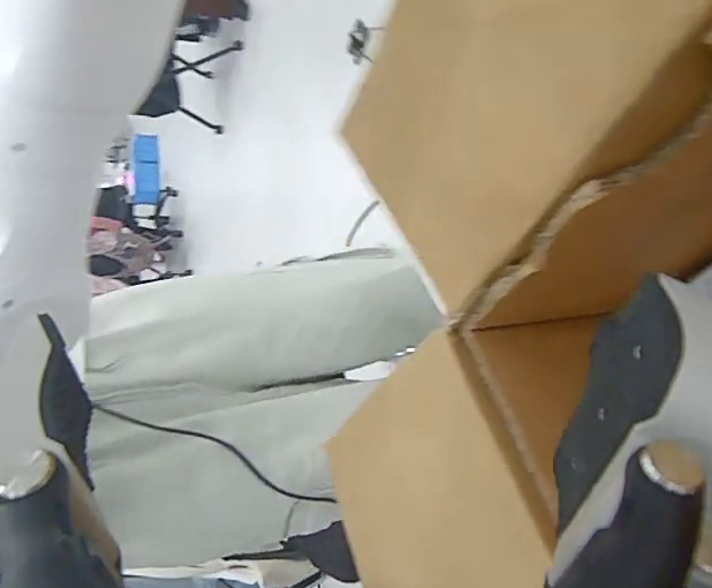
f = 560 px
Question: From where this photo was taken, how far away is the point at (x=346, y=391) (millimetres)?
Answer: about 732 millimetres

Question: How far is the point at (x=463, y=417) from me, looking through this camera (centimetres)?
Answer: about 22.7 centimetres

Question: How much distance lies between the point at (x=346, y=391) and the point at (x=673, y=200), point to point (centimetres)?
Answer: about 57.9 centimetres

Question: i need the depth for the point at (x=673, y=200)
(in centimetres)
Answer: about 19.3 centimetres

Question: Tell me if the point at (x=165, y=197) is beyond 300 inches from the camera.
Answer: no

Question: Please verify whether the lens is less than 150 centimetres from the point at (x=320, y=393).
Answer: yes

